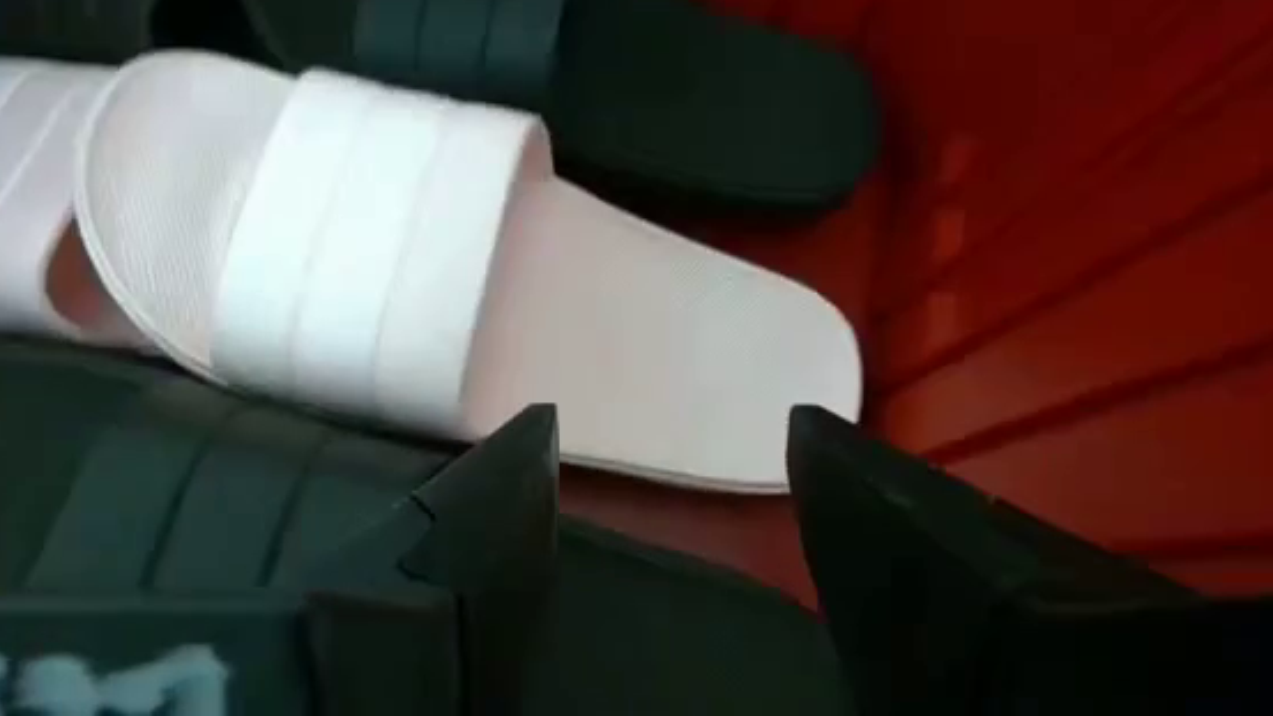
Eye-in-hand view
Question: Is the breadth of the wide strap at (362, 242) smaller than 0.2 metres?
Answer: yes

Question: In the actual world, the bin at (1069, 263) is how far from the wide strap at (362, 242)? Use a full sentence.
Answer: From the bin at (1069, 263) to the wide strap at (362, 242) it is 0.192 metres.

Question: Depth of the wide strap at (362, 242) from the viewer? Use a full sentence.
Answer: The camera sees the wide strap at (362, 242) at a depth of 0.190 metres.

